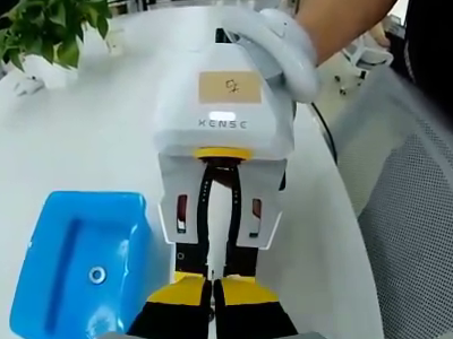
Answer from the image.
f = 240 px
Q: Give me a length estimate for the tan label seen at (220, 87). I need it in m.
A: 0.025 meters.
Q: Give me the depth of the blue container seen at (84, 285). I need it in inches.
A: 8.1 inches.
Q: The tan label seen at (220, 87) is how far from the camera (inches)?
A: 3.7 inches.
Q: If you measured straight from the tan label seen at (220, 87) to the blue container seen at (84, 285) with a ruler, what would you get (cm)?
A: 23.7 centimeters.
